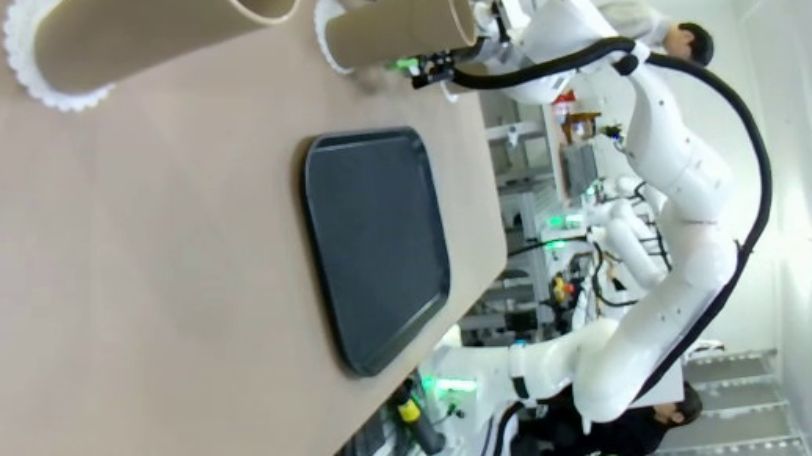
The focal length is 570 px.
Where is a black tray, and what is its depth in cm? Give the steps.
Pixel: (372, 206)
Opposite edges: (355, 132), (401, 349)
Apparent size = sqrt((401 - 355)**2 + (349 - 132)**2) = 222 px
Real size ~ 26.4 cm
Depth = focal length * real size / apparent size = 570 * 26.4 / 222 = 67.8 cm
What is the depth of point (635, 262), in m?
2.38
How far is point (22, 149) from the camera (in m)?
0.28
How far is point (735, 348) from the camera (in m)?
4.70
